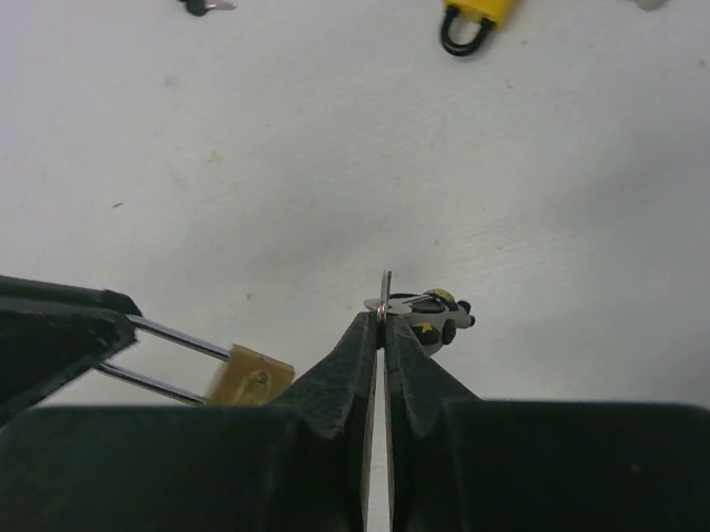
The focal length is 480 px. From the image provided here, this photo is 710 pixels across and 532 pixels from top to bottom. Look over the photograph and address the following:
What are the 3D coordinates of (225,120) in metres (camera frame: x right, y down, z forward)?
(-0.113, -0.129, 0.433)

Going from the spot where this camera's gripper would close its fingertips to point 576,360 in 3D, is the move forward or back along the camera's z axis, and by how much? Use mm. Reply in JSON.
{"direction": "forward", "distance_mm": 139}

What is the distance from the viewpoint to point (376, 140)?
363mm

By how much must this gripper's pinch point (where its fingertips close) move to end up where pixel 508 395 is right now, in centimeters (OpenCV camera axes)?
(9.2, 6.6, 15.7)

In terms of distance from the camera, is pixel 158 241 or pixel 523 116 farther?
pixel 158 241

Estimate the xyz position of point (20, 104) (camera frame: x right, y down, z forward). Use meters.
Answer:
(-0.385, -0.186, 0.578)

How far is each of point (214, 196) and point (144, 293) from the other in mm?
117

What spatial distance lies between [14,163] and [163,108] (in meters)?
0.233

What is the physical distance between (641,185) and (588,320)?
88 millimetres

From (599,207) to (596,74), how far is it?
0.283 feet

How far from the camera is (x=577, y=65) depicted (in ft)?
0.984

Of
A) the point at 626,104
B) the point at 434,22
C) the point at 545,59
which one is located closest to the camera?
the point at 626,104

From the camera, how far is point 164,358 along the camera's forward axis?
17.46 inches

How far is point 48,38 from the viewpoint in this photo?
1.850ft

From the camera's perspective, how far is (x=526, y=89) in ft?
1.030

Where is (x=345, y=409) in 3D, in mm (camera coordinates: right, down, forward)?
(-1, 23, 77)

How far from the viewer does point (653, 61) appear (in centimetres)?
27.9

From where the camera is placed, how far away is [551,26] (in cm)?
30.9

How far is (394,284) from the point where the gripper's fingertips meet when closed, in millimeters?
200

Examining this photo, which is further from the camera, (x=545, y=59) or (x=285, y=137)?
(x=285, y=137)

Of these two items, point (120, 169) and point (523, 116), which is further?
point (120, 169)

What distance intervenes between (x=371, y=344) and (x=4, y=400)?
0.127 meters

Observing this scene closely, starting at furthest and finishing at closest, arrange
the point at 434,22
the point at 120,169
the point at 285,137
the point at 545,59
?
the point at 120,169
the point at 285,137
the point at 434,22
the point at 545,59

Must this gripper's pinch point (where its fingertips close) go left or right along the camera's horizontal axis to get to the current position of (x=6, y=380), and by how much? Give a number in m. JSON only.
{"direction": "left", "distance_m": 0.118}

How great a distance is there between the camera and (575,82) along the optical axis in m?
0.300

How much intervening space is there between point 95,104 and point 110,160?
6.8 centimetres

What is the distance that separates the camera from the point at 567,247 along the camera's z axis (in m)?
0.295
